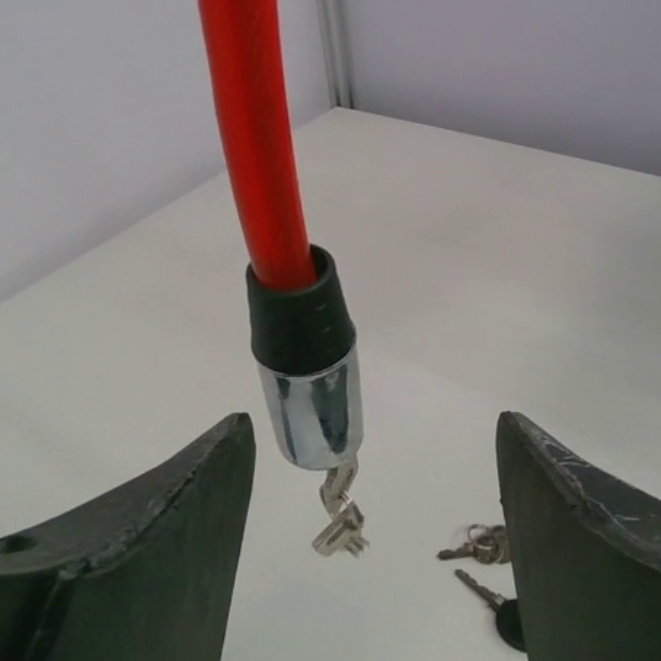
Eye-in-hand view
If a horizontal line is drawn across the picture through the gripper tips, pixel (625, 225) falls above it.
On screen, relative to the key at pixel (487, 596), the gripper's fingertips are higher.
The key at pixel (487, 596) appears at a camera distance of 0.37 metres.
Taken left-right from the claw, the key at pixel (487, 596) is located 0.06 metres to the right.
